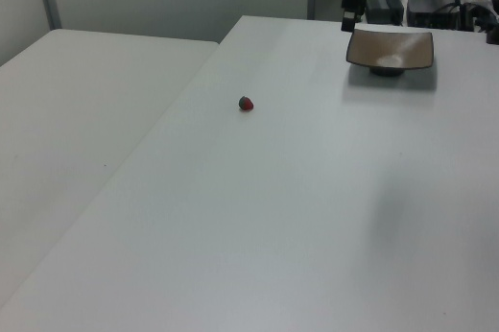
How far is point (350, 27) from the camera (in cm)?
98.3
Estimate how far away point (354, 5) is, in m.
0.94
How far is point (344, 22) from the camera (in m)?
0.98
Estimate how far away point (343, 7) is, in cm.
95.3
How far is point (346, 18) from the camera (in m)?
0.98
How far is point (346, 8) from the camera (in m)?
0.95
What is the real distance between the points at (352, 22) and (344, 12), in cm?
2.1
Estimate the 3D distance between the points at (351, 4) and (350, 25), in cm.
4.3
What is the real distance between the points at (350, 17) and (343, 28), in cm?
2.3
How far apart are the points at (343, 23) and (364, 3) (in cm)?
9.5
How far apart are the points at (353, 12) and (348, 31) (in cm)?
3.6
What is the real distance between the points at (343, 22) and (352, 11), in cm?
2.8
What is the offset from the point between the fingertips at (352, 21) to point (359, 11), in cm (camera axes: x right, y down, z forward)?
1.9, -2.5, 3.0
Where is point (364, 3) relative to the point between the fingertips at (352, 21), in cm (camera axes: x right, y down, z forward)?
2.5, -3.8, 1.8
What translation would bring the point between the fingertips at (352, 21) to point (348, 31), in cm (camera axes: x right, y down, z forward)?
-1.6, 2.6, -3.9
